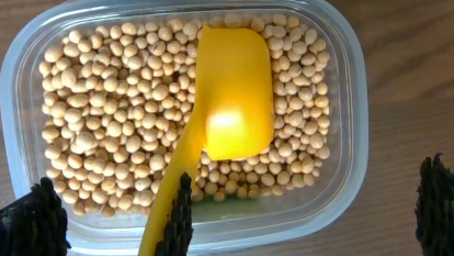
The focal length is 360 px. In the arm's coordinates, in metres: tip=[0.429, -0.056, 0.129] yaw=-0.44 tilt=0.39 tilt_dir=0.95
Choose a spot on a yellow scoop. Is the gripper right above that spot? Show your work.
Yellow scoop: at (229, 124)
Where the gripper would land: (220, 153)
Gap right in the picture: about 0.004 m
Gap up in the picture: about 0.013 m
Picture right, in the arm's axes = (cos(yaw), sin(yaw)) = (cos(-0.44), sin(-0.44)) = (0.905, -0.426)
Picture up, in the arm's axes = (-sin(yaw), cos(yaw)) = (0.426, 0.905)
Move = gap right * picture right + gap up * picture up = 0.004 * (0.905, -0.426) + 0.013 * (0.426, 0.905) = (0.009, 0.010) m
Target = tip + move = (0.429, -0.056) + (0.009, 0.010) = (0.438, -0.046) m
Length of the move = sqrt(0.009^2 + 0.010^2) = 0.013 m
Lined up (within 0.02 m)? 0.013 < 0.02, so yes
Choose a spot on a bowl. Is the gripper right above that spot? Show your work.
Bowl: at (237, 224)
Where the gripper would land: (220, 153)
Gap right in the picture: about 0.008 m
Gap up in the picture: about -0.036 m
Picture right, in the arm's axes = (cos(yaw), sin(yaw)) = (cos(-0.44), sin(-0.44)) = (0.905, -0.426)
Picture up, in the arm's axes = (-sin(yaw), cos(yaw)) = (0.426, 0.905)
Move = gap right * picture right + gap up * picture up = 0.008 * (0.905, -0.426) + (-0.036) * (0.426, 0.905) = (-0.008, -0.036) m
Target = tip + move = (0.429, -0.056) + (-0.008, -0.036) = (0.421, -0.092) m
Length of the move = sqrt((-0.008)^2 + (-0.036)^2) = 0.037 m
Lined up (within 0.02 m)? 0.037 >= 0.02, so no
